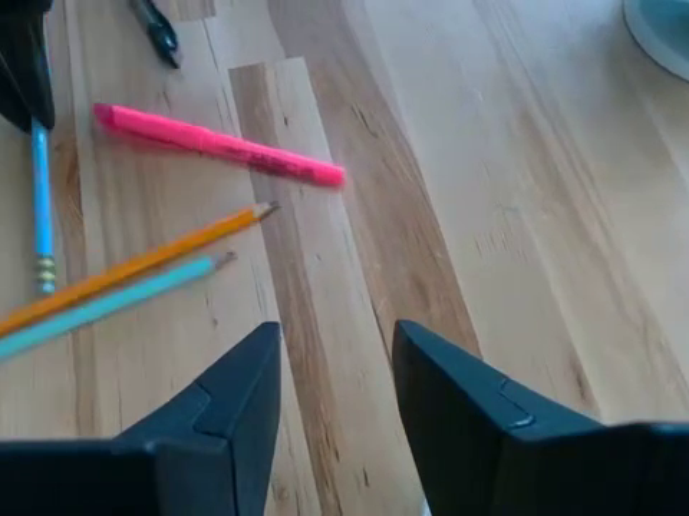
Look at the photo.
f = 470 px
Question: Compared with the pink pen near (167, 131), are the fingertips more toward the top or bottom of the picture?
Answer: Bottom.

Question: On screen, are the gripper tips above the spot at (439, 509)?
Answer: Yes.

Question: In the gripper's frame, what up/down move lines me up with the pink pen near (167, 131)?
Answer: 3.3 centimetres up.

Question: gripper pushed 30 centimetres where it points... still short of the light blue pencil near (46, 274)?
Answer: No.

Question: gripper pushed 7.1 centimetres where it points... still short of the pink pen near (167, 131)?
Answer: Yes.

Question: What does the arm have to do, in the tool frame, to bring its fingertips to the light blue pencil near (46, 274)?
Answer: 13.0 centimetres left, 3.1 centimetres down, 11.4 centimetres forward.

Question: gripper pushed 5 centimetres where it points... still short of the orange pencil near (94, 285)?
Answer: Yes.

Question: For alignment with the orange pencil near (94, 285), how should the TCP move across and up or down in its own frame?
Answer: 10.5 centimetres left, 3.6 centimetres down.

